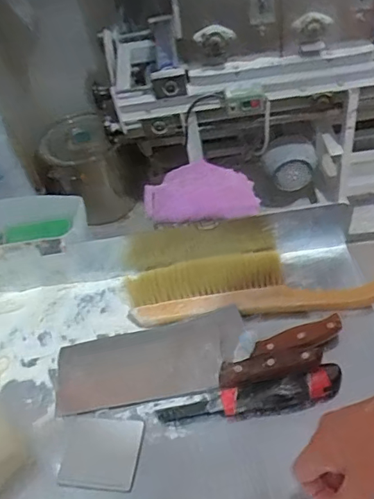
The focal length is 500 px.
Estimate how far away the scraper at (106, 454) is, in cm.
56.1
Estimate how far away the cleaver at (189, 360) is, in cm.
61.7
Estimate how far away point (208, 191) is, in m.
0.673
